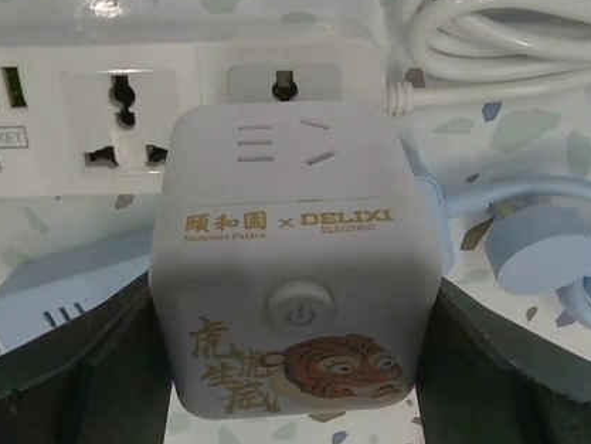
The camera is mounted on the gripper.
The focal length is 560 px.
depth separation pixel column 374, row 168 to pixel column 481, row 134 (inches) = 4
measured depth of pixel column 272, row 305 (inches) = 4
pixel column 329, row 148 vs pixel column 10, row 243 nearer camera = pixel column 329, row 148
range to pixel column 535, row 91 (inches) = 7
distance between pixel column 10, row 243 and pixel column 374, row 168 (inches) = 7
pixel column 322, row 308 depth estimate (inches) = 4
